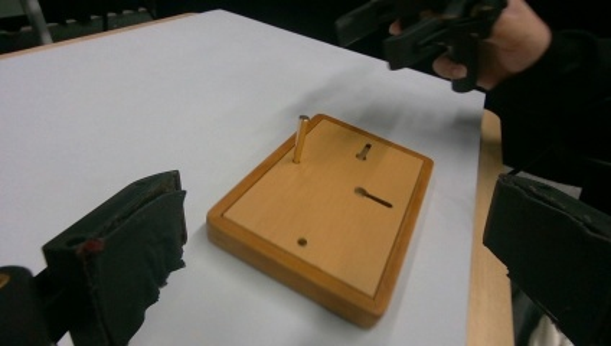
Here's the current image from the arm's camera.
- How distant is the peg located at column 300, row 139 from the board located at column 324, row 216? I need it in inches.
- 2.6 inches or so.
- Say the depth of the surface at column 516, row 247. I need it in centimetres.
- That's 8.2 centimetres.
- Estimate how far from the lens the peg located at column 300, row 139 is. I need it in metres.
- The camera is 0.243 metres from the peg located at column 300, row 139.
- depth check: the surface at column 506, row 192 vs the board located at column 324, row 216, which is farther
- The board located at column 324, row 216, by depth.
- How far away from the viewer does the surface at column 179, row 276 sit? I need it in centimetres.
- That's 18.4 centimetres.
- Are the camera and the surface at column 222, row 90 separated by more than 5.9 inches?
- Yes
